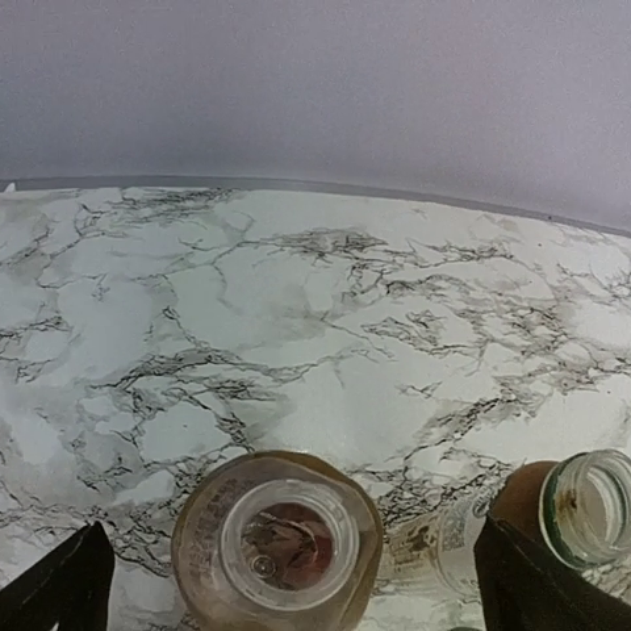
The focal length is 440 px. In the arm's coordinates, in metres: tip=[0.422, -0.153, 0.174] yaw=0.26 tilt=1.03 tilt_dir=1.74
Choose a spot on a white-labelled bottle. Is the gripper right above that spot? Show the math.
White-labelled bottle: pixel (580, 508)
Spot straight below the gripper: (256, 575)
Gap right in the picture ≈ 0.089 m
Gap up in the picture ≈ 0.005 m
Picture right, in the arm's axes = (cos(yaw), sin(yaw)) = (cos(0.26), sin(0.26)) = (0.966, 0.257)
Picture up, in the arm's axes = (-sin(yaw), cos(yaw)) = (-0.257, 0.966)
Move = gap right × picture right + gap up × picture up = 0.089 × (0.966, 0.257) + 0.005 × (-0.257, 0.966) = (0.085, 0.028) m
Target = tip + move = (0.422, -0.153) + (0.085, 0.028) = (0.507, -0.125) m
Length of the move = √(0.085² + 0.028²) = 0.089 m
Lined up (within 0.02 m)? 0.089 ≥ 0.02, so no
